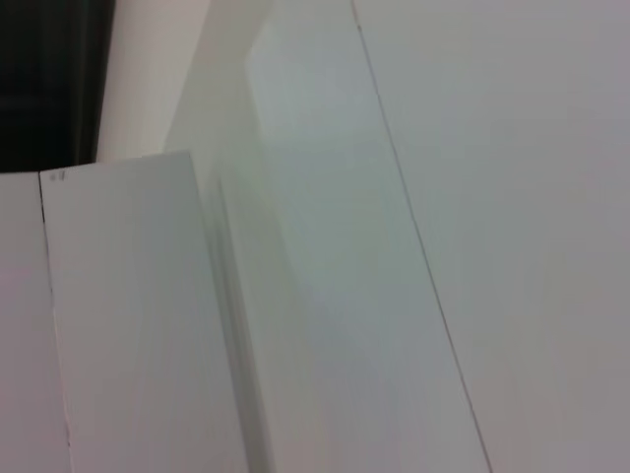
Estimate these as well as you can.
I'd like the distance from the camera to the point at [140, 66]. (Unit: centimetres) The camera is 203.7 cm from the point at [140, 66].
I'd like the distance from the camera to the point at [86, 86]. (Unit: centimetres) The camera is 309.4 cm from the point at [86, 86].
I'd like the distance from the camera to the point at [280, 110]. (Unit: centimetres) The camera is 100.9 cm from the point at [280, 110].
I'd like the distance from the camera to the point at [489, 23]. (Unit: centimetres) The camera is 56.2 cm from the point at [489, 23].
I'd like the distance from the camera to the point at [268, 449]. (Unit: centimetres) The camera is 123.2 cm from the point at [268, 449].
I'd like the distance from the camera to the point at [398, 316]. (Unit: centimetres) The camera is 74.5 cm from the point at [398, 316].
